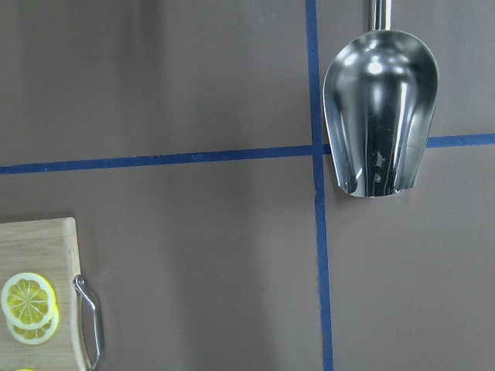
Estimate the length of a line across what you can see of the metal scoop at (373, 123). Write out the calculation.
Physical size ≈ 14.8 cm
Endpoints: (361, 197), (390, 30)
Size in pixels = √((390 − 361)² + (197 − 30)²) = 169 px
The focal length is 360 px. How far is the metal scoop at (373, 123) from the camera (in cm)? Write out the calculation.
Distance from the camera = focal length × physical size / size in pixels = 360 × 14.8 / 169 = 31.5 cm
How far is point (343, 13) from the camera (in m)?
0.349
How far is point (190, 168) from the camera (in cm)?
37.0
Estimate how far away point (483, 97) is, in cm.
33.8
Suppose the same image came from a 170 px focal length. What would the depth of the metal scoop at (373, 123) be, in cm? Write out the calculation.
Distance from the camera = focal length × physical size / size in pixels = 170 × 14.8 / 169 = 14.9 cm
